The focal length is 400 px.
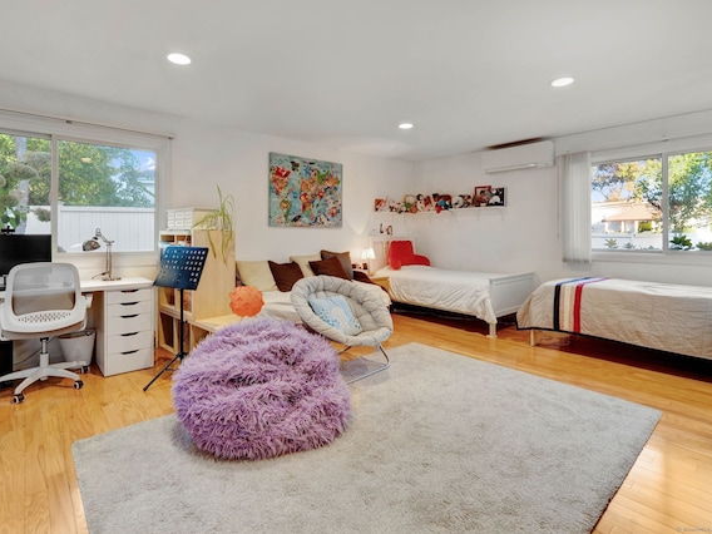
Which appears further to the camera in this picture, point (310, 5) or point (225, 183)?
point (225, 183)

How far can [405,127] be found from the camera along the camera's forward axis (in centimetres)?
436

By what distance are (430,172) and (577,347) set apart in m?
3.30

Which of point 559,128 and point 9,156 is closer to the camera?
point 9,156

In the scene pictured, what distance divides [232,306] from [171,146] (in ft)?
6.48

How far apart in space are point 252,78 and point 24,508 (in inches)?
112

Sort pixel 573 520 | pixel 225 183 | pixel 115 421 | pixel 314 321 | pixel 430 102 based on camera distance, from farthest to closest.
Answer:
pixel 225 183 → pixel 430 102 → pixel 314 321 → pixel 115 421 → pixel 573 520

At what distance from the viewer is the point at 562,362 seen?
11.9 feet

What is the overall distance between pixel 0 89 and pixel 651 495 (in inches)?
189

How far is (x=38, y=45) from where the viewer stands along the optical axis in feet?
7.99

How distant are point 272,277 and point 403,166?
10.0 feet

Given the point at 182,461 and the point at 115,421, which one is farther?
the point at 115,421

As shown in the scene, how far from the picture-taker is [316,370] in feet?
7.51

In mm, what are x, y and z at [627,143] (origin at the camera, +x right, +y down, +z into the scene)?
(2887, -1317, 4384)

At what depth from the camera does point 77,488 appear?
1709mm

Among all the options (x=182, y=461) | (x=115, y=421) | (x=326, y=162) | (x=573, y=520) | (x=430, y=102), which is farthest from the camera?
(x=326, y=162)

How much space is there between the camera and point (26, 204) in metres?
3.22

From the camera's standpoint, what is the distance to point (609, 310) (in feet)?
12.0

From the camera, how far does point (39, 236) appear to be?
303 centimetres

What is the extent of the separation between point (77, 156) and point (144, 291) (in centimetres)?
138

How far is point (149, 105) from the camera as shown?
11.7 feet

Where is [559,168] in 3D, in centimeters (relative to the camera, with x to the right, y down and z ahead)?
(242, -117, 487)

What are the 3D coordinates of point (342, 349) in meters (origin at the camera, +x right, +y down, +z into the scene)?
(-0.13, 0.80, 3.90)
